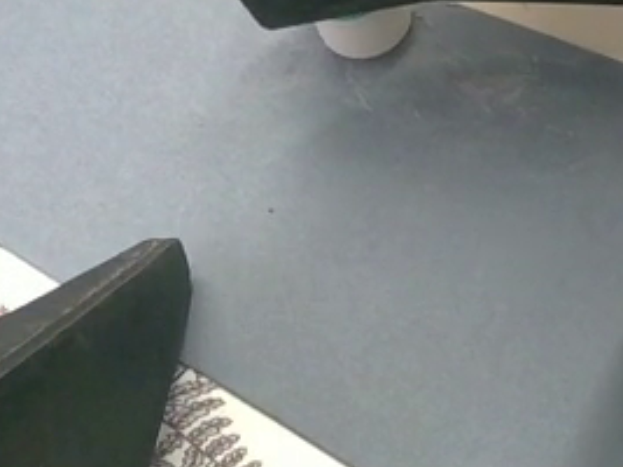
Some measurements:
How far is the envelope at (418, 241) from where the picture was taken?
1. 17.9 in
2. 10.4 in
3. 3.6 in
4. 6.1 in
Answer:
4
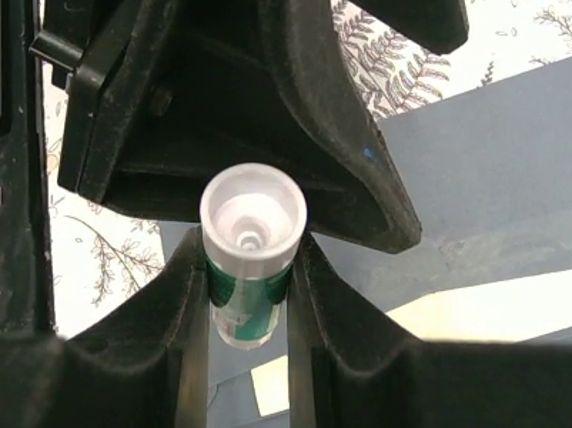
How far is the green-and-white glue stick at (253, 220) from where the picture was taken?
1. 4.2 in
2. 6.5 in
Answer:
1
